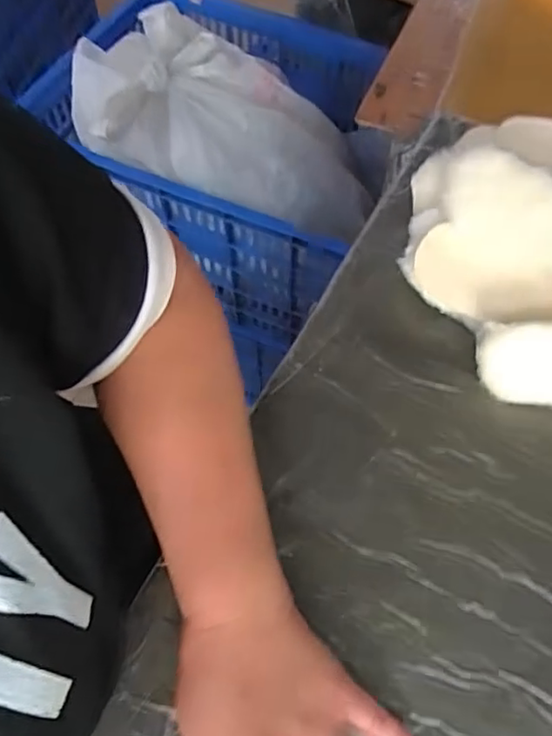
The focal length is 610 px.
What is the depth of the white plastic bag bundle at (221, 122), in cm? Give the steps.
Endpoints: (72, 84), (370, 199)
Actual size ≈ 42.2 cm
Size in pixels = √((370 - 72)² + (199 - 84)²) = 319 px
Distance = focal length × actual size / size in pixels = 610 × 42.2 / 319 = 80.7 cm
